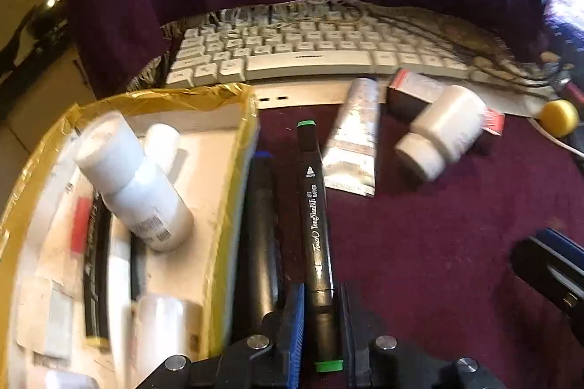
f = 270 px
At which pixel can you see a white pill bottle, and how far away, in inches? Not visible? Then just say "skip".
(443, 131), 5.4 inches
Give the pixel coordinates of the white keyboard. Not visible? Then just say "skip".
(301, 52)
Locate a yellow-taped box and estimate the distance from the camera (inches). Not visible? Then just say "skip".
(235, 171), 4.8 inches
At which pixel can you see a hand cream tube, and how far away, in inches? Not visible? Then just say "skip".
(355, 140), 6.6 inches
